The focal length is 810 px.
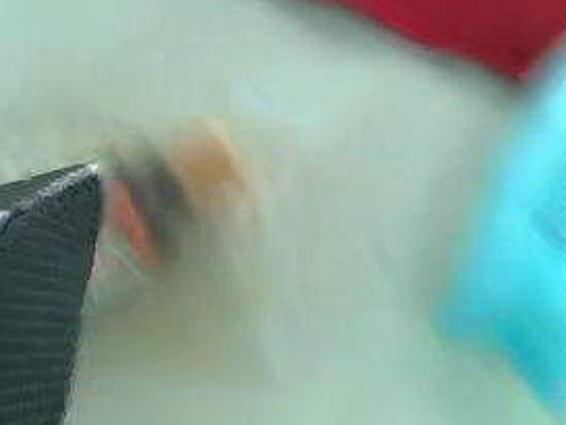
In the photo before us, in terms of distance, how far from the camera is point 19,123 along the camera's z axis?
0.22 metres

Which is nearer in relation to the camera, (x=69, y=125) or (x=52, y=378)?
(x=52, y=378)

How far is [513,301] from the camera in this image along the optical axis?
18.1cm

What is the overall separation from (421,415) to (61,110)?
126 millimetres

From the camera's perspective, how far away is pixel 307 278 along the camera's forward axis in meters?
0.20

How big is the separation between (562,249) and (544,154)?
2.8 centimetres

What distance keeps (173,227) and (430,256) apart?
6.5 centimetres

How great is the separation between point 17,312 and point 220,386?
0.382ft

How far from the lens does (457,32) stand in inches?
9.42

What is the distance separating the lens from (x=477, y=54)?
0.24 m

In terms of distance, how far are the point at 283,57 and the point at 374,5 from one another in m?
0.03

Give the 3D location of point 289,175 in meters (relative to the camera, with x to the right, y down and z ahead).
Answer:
(0.002, -0.010, 0.217)

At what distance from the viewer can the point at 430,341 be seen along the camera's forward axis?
19.4 centimetres

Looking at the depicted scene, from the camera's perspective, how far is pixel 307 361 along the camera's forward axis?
0.19 metres

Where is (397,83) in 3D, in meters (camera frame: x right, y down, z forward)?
(0.034, -0.038, 0.235)

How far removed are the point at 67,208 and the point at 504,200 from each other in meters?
0.13

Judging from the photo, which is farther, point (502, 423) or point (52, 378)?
point (502, 423)

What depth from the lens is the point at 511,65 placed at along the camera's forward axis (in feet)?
0.77

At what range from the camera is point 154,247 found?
0.645ft

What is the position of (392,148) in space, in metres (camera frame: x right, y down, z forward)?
(0.031, -0.018, 0.223)

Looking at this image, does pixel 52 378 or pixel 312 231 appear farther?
pixel 312 231
